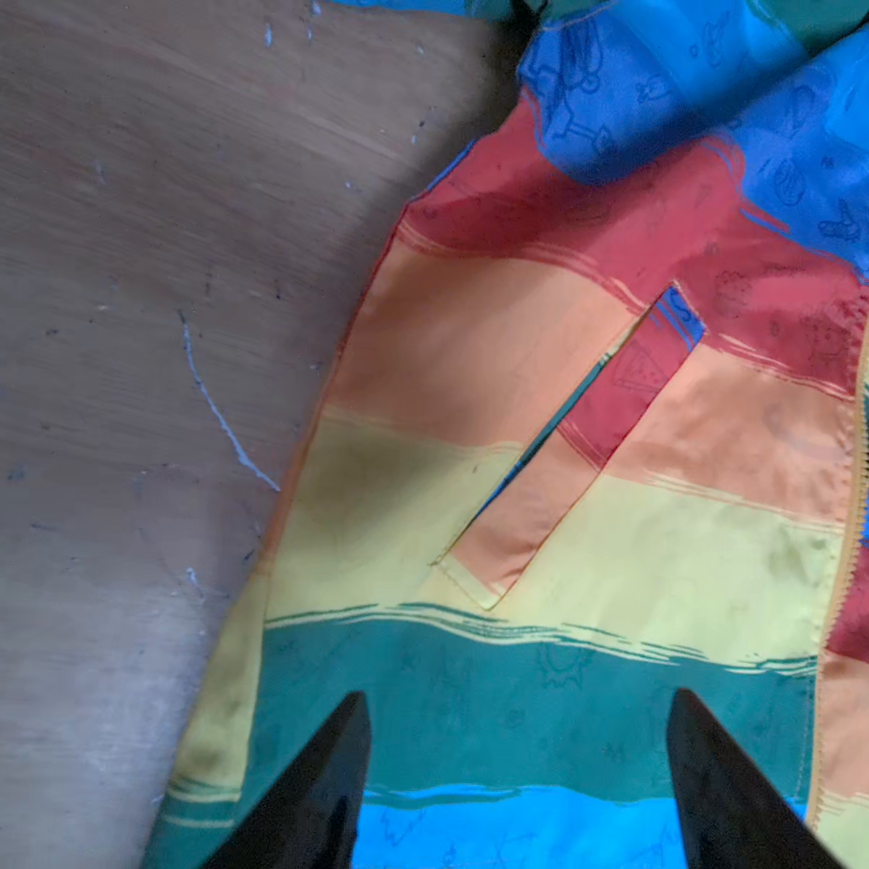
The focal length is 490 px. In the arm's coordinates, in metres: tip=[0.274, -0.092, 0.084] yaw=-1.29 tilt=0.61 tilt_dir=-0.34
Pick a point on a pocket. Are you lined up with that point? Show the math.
Pocket: pixel (572, 452)
Where the gripper would land if lowered straight down: (417, 599)
Error right in the image: about 0.056 m
Error up in the image: about 0.045 m
Image right, in the arm's axes = (cos(yaw), sin(yaw)) = (cos(-1.29), sin(-1.29)) = (0.277, -0.961)
Image up, in the arm's axes = (-sin(yaw), cos(yaw)) = (0.961, 0.277)
Move = error right * image right + error up * image up = 0.056 * (0.277, -0.961) + 0.045 * (0.961, 0.277) = (0.059, -0.041) m
New position = tip + move = (0.274, -0.092) + (0.059, -0.041) = (0.333, -0.133) m
Distance to move = sqrt(0.059^2 + (-0.041)^2) = 0.072 m
Lined up (within 0.02 m)? 0.072 >= 0.02, so no
